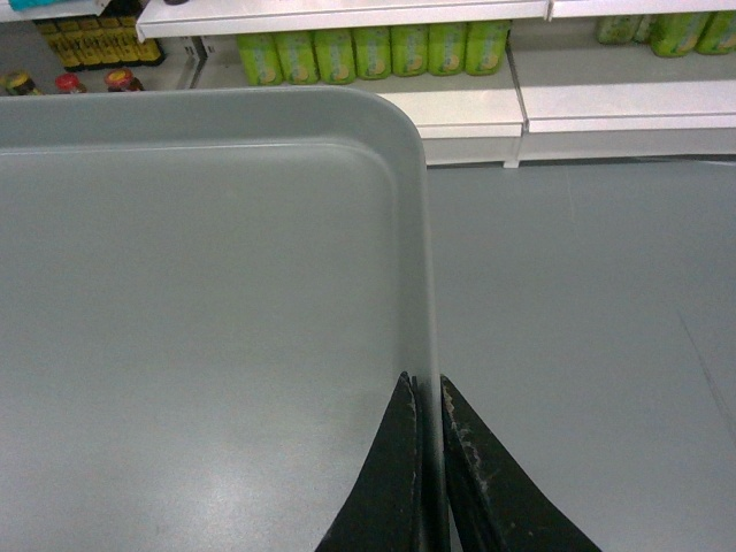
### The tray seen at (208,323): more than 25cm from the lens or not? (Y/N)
N

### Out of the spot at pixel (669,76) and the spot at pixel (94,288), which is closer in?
The spot at pixel (94,288) is in front.

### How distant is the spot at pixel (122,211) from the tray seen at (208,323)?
About 5.4cm, straight-line.

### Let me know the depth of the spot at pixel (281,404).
Somewhere near 10.5cm.

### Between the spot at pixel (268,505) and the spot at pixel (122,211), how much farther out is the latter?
5.0cm, approximately.

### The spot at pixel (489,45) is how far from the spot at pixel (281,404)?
About 128.2cm.

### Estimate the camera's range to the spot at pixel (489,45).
I'd say 117.3cm.

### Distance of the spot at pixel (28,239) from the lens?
The spot at pixel (28,239) sits about 13.8cm away.

